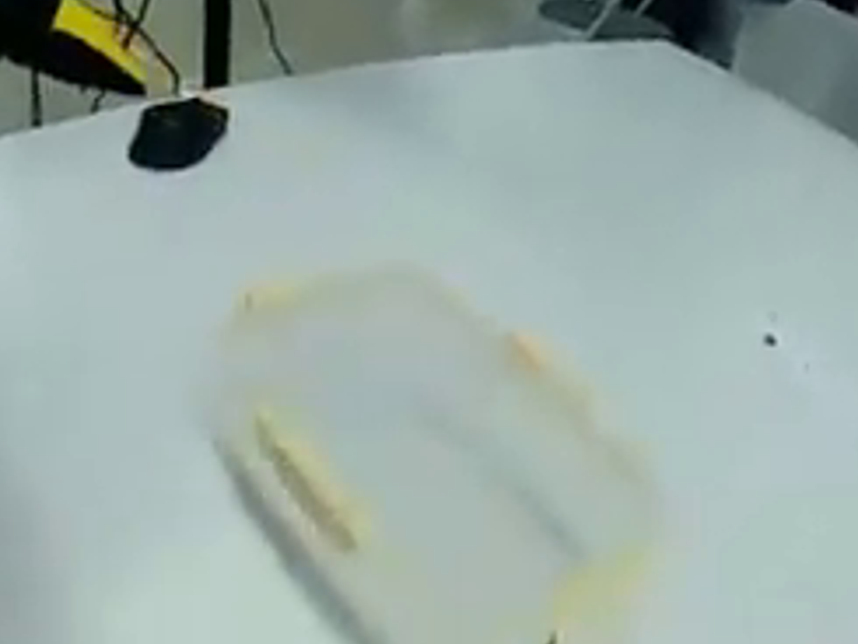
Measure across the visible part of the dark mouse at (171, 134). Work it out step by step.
Physical span ≈ 6.8 cm
Edge pixels: (134, 134), (222, 134)
Span in the image = 222 − 134 = 88 px
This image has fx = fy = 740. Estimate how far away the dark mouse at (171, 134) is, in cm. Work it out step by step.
Distance from the camera = focal length × physical span ÷ span in the image = 740 × 6.8 ÷ 88 = 57.2 cm
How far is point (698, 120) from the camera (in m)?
0.766
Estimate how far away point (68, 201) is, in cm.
49.8
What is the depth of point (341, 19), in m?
3.309
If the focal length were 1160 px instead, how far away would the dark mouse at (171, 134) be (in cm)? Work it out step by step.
Distance from the camera = focal length × physical span ÷ span in the image = 1160 × 6.8 ÷ 88 = 89.6 cm
